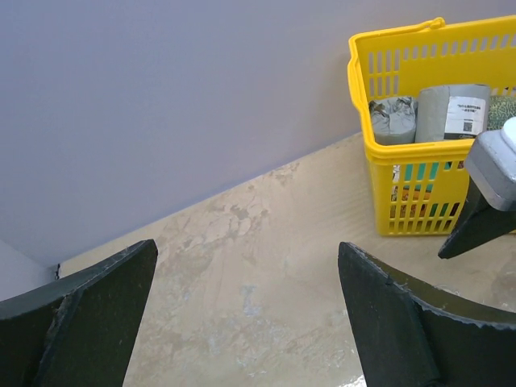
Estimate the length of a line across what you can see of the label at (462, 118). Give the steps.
Actual size ≈ 5.8 cm
Opposite edges: (446, 117), (483, 120)
Apparent size = √((483 − 446)² + (120 − 117)²) = 37 px
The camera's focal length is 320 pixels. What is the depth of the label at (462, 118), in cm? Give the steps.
Distance = focal length × actual size / apparent size = 320 × 5.8 / 37 = 50.2 cm
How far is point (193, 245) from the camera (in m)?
0.636
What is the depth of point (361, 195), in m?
0.632
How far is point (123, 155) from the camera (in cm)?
57.5
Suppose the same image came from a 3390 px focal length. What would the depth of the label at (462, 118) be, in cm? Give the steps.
Distance = focal length × actual size / apparent size = 3390 × 5.8 / 37 = 531.4 cm
